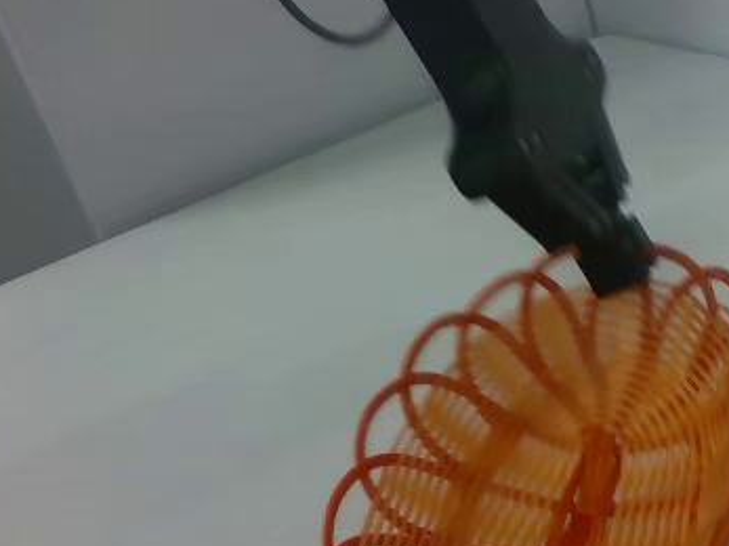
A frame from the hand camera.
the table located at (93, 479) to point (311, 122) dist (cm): 43.4
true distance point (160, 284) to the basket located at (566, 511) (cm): 44.7
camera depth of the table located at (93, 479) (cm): 59.9
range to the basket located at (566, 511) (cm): 41.5
